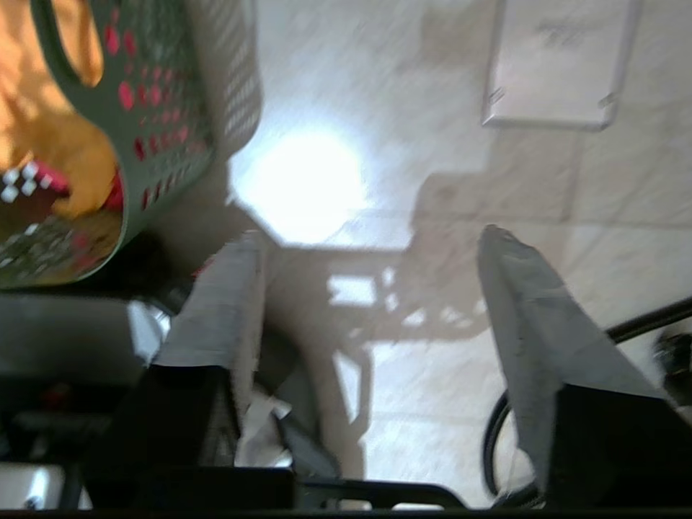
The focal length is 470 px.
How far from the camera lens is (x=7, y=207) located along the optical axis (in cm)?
52.4

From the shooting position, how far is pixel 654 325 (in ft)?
2.204

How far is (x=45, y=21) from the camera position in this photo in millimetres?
267

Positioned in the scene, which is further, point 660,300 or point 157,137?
point 660,300

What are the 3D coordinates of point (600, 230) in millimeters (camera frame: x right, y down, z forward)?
(346, -40, 640)

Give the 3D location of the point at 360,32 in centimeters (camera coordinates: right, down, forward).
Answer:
(1.7, -28.0, 57.0)

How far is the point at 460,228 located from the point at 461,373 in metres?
0.235

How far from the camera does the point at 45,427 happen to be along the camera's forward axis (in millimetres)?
473

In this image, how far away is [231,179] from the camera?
64.3 centimetres

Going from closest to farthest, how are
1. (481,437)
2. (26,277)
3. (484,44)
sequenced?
(26,277)
(484,44)
(481,437)

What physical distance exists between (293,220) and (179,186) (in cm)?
21.5

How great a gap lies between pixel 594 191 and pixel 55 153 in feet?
2.200

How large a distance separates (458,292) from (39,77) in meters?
0.572

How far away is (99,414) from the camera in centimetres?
46.8

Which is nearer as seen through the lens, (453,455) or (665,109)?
(665,109)

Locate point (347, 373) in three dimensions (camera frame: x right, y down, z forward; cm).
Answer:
(0.2, 18.0, 74.2)

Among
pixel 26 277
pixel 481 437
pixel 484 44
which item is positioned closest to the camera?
pixel 26 277

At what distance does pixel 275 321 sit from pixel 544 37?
1.723 ft

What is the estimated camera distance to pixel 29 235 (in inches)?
19.59

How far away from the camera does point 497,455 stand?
0.778m

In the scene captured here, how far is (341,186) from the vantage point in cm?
63.9

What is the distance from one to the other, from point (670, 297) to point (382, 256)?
415 millimetres

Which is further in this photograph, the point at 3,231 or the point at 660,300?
the point at 660,300
